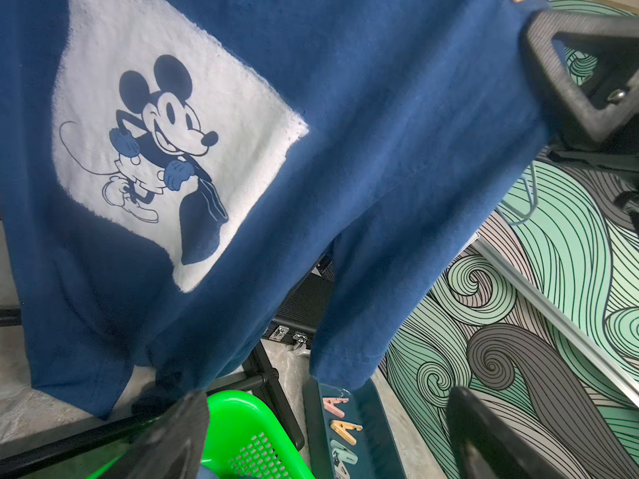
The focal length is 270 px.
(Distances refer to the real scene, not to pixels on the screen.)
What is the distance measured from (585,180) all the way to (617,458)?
54.6cm

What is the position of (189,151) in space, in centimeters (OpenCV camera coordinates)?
(-10.2, -6.5, 21.6)

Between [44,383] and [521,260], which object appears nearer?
[44,383]

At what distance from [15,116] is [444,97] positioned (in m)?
0.311

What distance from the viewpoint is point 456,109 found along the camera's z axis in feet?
0.569

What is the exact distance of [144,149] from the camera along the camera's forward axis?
0.724 feet

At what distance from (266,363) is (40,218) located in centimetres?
36.7

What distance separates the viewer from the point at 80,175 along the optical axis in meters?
0.241

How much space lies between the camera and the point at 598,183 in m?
0.590

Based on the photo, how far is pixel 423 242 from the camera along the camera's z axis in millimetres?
201

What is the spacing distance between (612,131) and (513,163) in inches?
1.80

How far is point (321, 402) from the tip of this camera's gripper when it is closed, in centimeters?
44.1

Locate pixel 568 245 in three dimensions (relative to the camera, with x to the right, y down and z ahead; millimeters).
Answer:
(581, 13, 608)

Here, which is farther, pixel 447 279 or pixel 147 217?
pixel 447 279

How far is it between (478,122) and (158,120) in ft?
0.748

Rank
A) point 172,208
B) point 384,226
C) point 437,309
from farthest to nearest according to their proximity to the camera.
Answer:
point 437,309, point 172,208, point 384,226

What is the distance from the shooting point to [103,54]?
19.3cm

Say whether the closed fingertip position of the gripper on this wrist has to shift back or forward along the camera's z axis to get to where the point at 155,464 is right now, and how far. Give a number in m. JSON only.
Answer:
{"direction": "back", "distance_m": 0.030}

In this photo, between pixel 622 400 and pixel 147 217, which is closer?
pixel 147 217

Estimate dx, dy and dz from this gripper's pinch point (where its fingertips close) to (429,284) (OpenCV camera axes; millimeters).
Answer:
(82, -20, 110)

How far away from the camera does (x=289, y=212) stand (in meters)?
0.221

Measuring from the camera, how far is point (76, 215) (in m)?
0.266

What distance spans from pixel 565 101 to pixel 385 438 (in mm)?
571

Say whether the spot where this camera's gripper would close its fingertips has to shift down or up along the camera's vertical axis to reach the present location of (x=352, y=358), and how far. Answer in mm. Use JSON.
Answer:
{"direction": "down", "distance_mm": 47}

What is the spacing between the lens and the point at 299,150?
198 millimetres

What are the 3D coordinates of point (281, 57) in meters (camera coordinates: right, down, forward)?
(-0.024, -0.109, 0.175)

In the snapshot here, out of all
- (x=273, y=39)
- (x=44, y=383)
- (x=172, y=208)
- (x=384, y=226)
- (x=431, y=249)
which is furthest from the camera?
(x=44, y=383)
